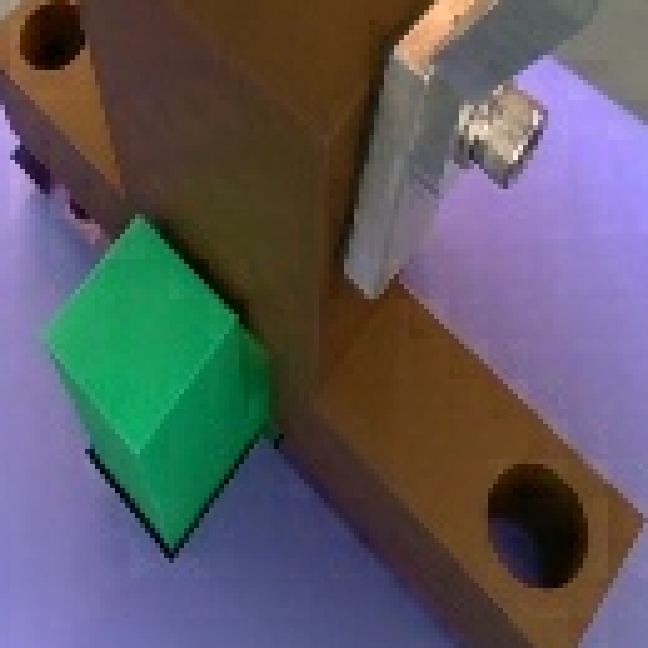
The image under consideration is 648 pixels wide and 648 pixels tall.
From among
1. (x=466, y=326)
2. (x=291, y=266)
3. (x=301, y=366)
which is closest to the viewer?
(x=291, y=266)

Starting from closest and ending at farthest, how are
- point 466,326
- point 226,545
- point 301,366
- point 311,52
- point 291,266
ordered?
1. point 311,52
2. point 291,266
3. point 301,366
4. point 226,545
5. point 466,326

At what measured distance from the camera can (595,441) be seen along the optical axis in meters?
0.22

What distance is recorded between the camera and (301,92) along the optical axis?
118 millimetres

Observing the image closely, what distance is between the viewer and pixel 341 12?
0.12 meters

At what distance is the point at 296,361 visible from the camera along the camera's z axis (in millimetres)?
173

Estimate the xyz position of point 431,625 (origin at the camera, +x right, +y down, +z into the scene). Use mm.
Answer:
(25, 55, 199)

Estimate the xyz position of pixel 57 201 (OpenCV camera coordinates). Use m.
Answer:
(-0.092, -0.031, 0.258)

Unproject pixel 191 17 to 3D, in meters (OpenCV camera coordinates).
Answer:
(-0.021, -0.037, 0.123)

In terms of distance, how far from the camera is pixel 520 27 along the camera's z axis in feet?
0.34

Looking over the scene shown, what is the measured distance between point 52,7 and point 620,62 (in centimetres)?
22.4

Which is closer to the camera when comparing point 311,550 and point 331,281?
point 331,281

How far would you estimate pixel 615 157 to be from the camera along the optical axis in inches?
9.72

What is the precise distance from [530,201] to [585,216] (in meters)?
0.01

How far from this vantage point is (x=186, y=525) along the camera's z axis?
20.0 cm

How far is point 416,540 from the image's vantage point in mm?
182

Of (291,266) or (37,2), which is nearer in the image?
(291,266)

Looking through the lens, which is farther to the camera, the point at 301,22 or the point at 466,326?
the point at 466,326

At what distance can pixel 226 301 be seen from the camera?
7.08 inches

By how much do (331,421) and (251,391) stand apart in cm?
2.2

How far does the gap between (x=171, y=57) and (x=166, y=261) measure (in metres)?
0.04

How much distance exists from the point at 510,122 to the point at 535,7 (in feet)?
0.06

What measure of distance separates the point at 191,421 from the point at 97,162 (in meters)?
0.07
